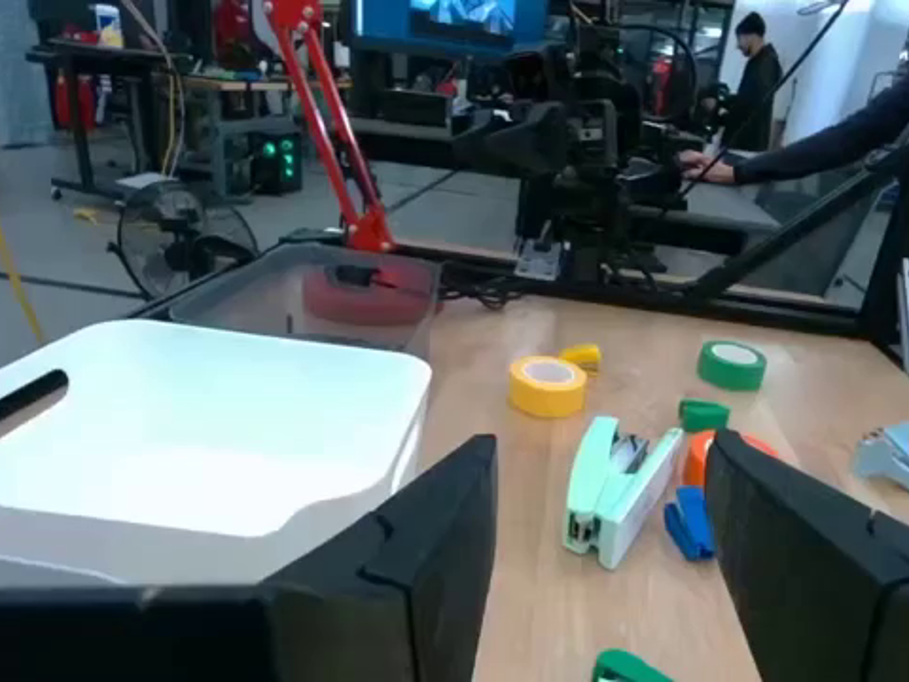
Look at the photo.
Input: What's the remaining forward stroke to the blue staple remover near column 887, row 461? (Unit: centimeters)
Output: That'd be 29.0 centimeters.
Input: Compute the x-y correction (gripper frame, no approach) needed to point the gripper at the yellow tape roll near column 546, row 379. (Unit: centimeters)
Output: It's 0.7 centimeters left and 14.0 centimeters down in the gripper's frame.
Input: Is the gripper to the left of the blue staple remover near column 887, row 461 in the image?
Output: Yep
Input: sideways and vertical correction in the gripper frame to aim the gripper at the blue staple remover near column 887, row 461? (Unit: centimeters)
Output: You'd move 23.9 centimeters right and 17.2 centimeters down.
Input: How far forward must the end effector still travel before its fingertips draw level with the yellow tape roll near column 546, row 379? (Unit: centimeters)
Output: Approximately 36.6 centimeters.
